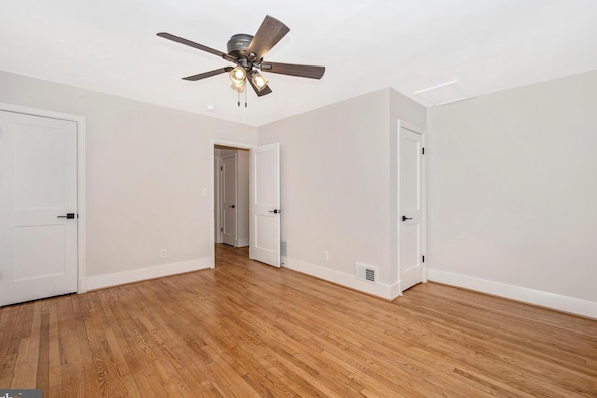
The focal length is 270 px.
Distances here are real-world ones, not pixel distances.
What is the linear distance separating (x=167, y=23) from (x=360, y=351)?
119 inches

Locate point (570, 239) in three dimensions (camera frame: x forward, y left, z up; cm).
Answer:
(291, -294, -43)

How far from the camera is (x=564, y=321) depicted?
272 centimetres

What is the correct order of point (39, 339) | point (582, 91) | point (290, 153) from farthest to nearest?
1. point (290, 153)
2. point (582, 91)
3. point (39, 339)

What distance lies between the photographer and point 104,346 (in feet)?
7.27

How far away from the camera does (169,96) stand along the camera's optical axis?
355cm

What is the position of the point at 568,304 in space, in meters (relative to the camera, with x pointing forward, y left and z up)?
(2.91, -2.91, -1.14)

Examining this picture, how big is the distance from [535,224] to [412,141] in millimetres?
1682

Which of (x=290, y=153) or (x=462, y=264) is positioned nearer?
(x=462, y=264)

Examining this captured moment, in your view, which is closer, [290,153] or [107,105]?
[107,105]

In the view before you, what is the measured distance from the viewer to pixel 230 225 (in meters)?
6.67

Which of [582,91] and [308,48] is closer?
[308,48]

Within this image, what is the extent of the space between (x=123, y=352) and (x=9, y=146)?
104 inches

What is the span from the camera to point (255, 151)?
4.97 m

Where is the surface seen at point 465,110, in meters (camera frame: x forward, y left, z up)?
(3.55, -2.22, 1.19)

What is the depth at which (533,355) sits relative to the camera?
85.6 inches

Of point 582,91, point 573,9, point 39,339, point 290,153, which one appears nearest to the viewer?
point 573,9

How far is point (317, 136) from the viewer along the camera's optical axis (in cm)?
407

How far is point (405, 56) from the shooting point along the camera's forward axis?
2.51m

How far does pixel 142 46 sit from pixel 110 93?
61.8 inches

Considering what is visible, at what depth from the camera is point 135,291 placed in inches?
134

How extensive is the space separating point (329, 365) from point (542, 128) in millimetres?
3420

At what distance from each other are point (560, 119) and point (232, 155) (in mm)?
5822
